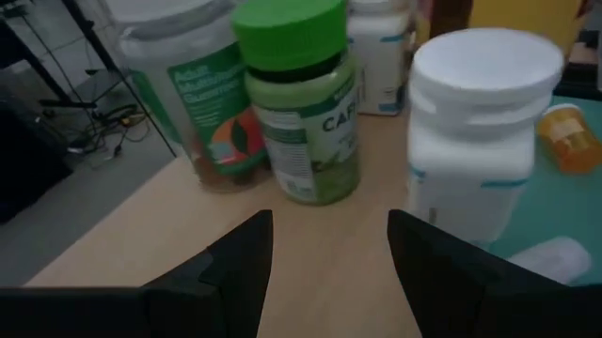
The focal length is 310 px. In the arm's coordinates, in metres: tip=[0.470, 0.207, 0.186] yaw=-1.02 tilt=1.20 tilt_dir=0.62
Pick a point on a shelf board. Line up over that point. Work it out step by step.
Shelf board: pixel (310, 272)
Spot straight below the gripper: (341, 279)
Error right in the picture ~ -0.013 m
Error up in the picture ~ 0.005 m
Picture right, in the arm's axes = (cos(yaw), sin(yaw)) = (cos(-1.02), sin(-1.02)) = (0.523, -0.852)
Picture up, in the arm's axes = (-sin(yaw), cos(yaw)) = (0.852, 0.523)
Move = error right * picture right + error up * picture up = -0.013 * (0.523, -0.852) + 0.005 * (0.852, 0.523) = (-0.003, 0.014) m
Goal = tip + move = (0.470, 0.207) + (-0.003, 0.014) = (0.467, 0.221) m
Distance to move = sqrt((-0.003)**2 + 0.014**2) = 0.014 m
Lined up already (within 0.02 m)? 0.014 < 0.02, so yes
